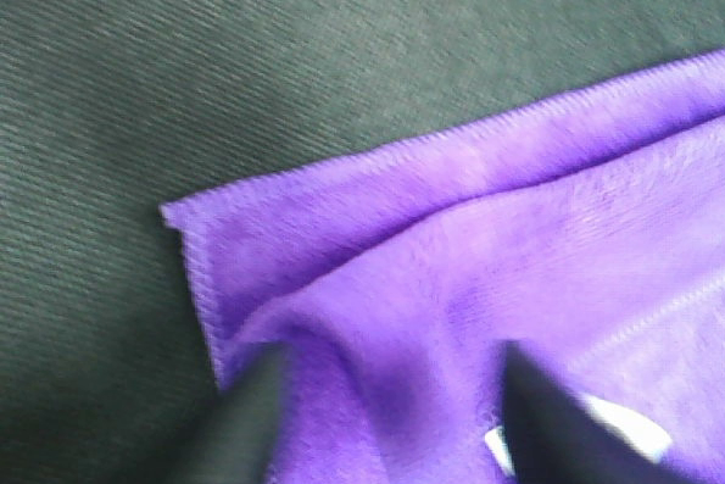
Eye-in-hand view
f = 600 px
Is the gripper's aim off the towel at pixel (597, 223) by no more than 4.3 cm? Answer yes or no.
No.

